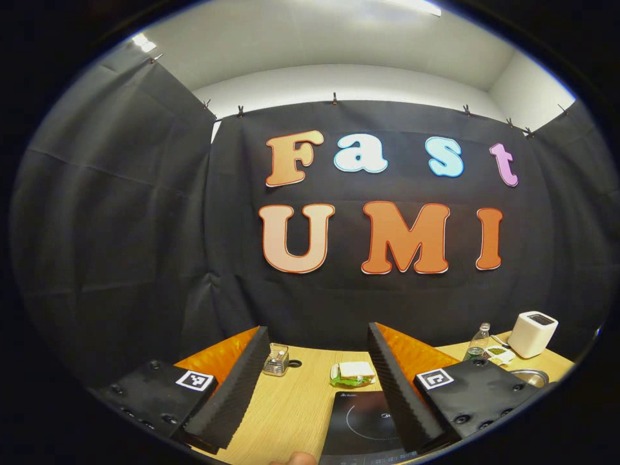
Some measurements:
Input: Distance of the point at (399,321) from the lens?
Output: 70.9 cm
Input: How far does the point at (216,206) lie from the point of view of this shot?
Output: 89.7 cm
Input: The point at (226,107) — depth?
Output: 109.5 cm
